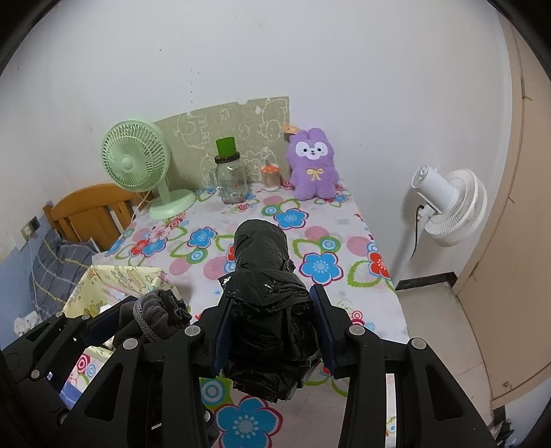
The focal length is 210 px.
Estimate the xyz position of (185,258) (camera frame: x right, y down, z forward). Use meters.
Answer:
(-0.195, 0.051, 0.441)

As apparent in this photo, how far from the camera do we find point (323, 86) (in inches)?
20.15

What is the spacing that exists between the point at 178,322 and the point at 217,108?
0.653 meters

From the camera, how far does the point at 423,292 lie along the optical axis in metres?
1.073

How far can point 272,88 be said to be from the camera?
1.720ft

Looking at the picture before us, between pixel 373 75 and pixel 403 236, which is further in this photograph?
pixel 403 236

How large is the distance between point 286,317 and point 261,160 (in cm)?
65.3

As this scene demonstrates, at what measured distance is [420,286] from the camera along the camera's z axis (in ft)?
3.608

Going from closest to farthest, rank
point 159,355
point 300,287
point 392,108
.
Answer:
point 159,355 → point 300,287 → point 392,108

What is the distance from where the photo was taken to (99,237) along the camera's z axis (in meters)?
0.858

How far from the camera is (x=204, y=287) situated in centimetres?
37.1

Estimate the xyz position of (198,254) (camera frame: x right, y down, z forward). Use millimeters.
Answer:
(-167, 41, 447)

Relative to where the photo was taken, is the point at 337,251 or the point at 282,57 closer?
the point at 337,251

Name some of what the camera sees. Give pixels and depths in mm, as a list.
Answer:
- white fan [447, 203]: 506 mm

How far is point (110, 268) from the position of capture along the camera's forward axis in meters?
0.288

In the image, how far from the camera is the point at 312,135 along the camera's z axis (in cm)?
57.6

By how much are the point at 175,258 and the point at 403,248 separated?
37.46 inches

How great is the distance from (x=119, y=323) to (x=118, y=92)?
83.2cm
